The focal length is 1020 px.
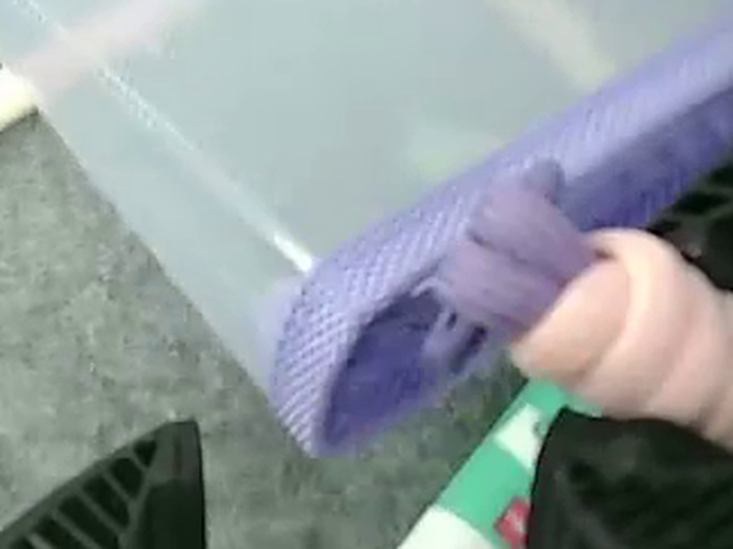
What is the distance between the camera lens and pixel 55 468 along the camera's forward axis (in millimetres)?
207

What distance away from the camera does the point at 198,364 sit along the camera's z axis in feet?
0.718

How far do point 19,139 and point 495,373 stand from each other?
0.120 metres

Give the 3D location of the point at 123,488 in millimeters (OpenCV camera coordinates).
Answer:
(-29, 25, 119)

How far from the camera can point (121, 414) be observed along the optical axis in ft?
0.699

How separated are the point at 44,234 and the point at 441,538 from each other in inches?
4.22

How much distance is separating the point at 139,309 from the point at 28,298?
0.96 inches

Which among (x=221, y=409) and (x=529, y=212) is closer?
(x=529, y=212)

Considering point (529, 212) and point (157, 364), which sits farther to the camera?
point (157, 364)

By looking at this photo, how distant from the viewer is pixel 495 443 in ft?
0.679

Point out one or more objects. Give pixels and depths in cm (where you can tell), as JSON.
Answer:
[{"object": "green-and-white tube", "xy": [468, 536], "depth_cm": 20.0}, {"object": "pouch", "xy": [321, 30]}]

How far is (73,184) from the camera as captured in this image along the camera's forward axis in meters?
0.228

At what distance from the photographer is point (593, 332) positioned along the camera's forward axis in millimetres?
123

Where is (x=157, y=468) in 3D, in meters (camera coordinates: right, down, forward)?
(-0.025, 0.023, 0.120)

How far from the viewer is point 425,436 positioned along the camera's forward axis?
221 mm

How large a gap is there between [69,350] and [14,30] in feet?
0.252

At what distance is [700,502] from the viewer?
4.11 inches
